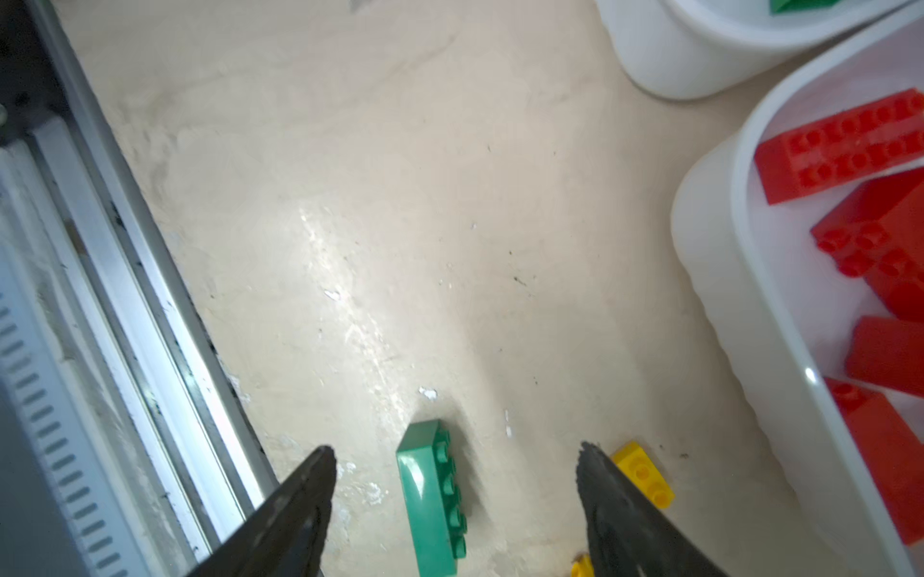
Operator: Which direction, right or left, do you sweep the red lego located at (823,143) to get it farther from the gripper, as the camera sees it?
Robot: right
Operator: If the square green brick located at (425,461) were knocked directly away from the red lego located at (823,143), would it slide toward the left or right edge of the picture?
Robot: left
